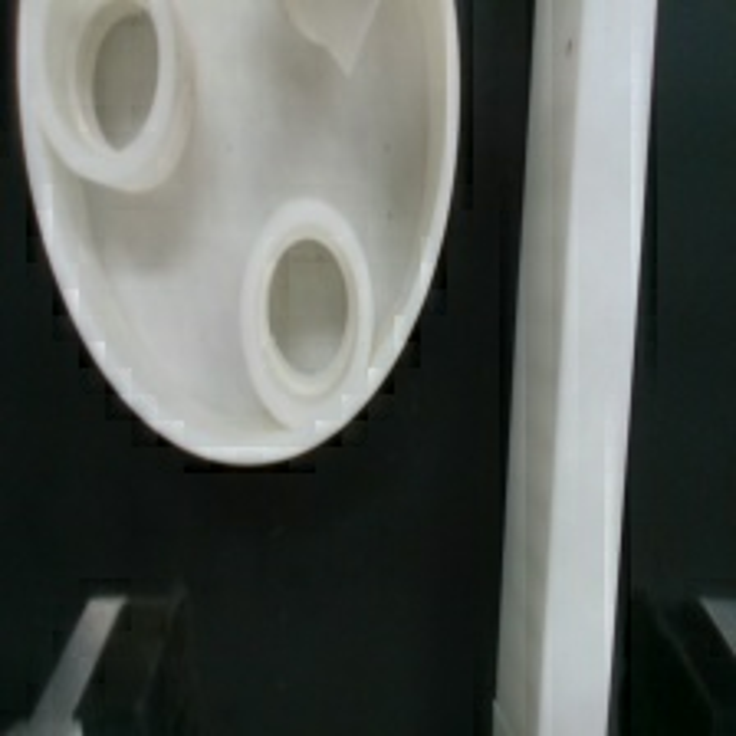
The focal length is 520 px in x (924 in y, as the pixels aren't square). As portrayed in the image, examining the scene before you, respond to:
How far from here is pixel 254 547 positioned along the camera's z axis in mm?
159

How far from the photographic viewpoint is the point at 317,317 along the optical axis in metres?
0.152

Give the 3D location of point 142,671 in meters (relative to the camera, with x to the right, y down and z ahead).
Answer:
(-0.030, 0.023, 0.069)

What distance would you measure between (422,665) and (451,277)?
7.1cm

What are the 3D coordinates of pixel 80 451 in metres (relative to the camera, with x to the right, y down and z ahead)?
(-0.084, 0.015, 0.150)

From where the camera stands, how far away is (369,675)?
166 mm

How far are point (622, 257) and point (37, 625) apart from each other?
0.573 ft

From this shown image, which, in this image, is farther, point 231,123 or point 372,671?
point 372,671

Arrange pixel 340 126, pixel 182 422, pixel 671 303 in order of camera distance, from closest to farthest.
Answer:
pixel 182 422, pixel 340 126, pixel 671 303

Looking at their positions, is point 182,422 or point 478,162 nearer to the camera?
point 182,422

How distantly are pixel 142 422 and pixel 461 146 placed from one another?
10.6 centimetres

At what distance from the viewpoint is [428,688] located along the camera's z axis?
0.169 meters

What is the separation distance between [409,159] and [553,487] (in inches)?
2.55

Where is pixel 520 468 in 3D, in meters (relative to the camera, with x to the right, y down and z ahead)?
(0.045, 0.018, 0.159)

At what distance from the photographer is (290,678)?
0.533 feet

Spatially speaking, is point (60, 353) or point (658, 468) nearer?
point (60, 353)

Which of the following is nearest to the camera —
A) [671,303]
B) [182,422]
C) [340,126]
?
[182,422]

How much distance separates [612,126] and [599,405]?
0.135ft

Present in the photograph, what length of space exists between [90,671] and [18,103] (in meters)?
0.114

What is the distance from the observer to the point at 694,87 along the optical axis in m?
0.168

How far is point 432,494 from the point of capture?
165 mm

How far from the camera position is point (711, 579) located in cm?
17.9

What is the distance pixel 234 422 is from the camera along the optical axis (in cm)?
13.5
